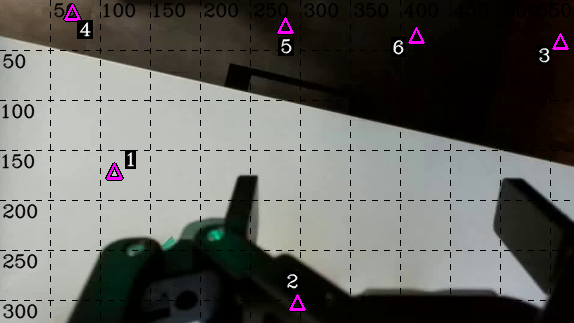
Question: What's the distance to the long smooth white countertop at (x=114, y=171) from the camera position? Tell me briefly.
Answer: Approximately 0.53 metres.

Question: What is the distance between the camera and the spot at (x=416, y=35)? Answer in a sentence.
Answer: The camera is 1.45 metres from the spot at (x=416, y=35).

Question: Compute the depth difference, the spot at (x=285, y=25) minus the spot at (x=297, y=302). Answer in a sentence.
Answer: Depth difference is 1.31 metres.

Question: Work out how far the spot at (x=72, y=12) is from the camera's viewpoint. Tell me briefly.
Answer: About 1.32 metres from the camera.

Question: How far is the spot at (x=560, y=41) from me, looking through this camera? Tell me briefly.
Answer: Close to 1.27 metres.

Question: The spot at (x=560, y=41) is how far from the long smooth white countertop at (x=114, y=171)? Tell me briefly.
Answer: Around 1.30 metres.

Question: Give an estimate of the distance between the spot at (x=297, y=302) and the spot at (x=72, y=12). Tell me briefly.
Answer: Best guess: 1.48 metres.

